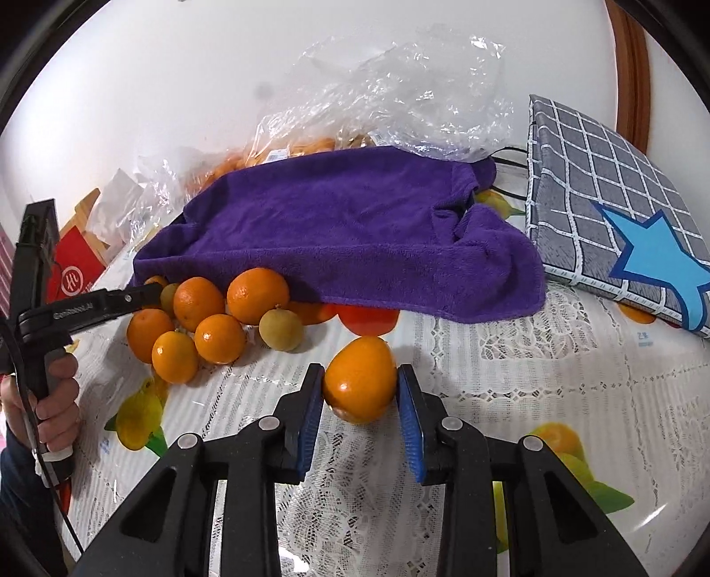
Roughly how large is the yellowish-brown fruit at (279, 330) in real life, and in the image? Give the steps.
Real span ≈ 2.6 cm
Opposite edges: (259, 330), (303, 330)
Span in the image = 303 - 259 = 44 px
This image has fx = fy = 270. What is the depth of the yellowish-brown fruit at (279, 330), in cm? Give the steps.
Depth = focal length × real span / span in the image = 270 × 2.6 / 44 = 16.0 cm
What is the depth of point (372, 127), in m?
0.31
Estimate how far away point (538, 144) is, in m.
0.23
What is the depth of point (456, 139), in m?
0.25
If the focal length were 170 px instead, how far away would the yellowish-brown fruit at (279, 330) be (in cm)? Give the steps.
Depth = focal length × real span / span in the image = 170 × 2.6 / 44 = 10.0 cm
